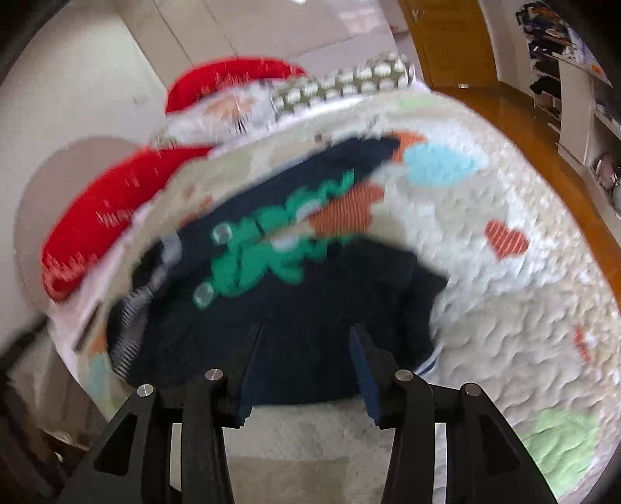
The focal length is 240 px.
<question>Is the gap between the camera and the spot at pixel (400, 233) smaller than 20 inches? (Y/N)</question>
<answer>Y.</answer>
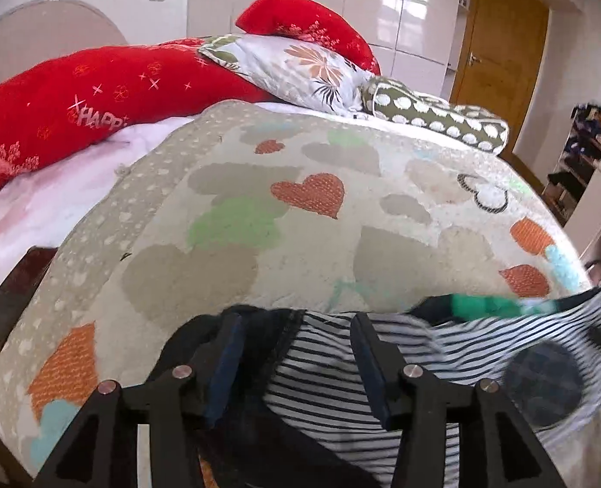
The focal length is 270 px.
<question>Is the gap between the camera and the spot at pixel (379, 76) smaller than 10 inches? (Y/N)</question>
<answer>N.</answer>
